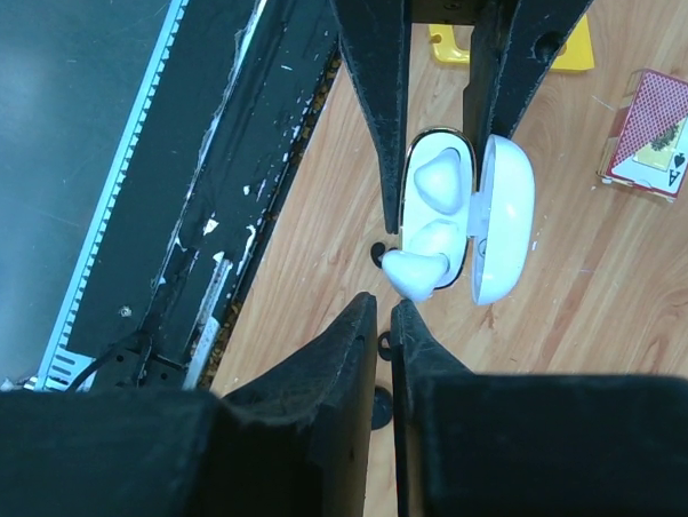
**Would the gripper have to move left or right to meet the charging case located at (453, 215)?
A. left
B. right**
B

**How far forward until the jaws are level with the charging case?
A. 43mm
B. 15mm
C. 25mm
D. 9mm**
C

